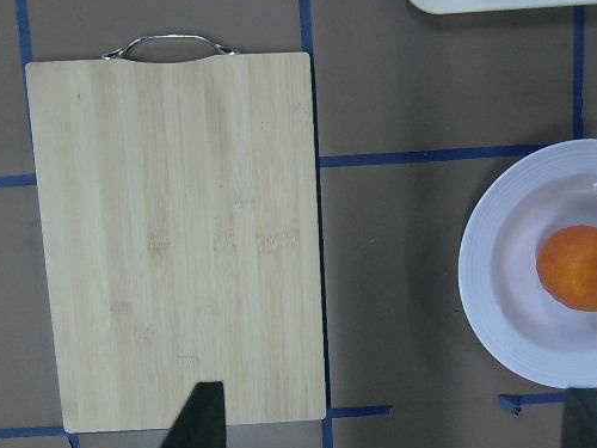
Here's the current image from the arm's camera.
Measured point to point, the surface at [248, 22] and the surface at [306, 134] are 10.9 centimeters apart.
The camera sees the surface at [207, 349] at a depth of 51.2 centimeters.
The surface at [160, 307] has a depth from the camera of 50.7 centimeters.
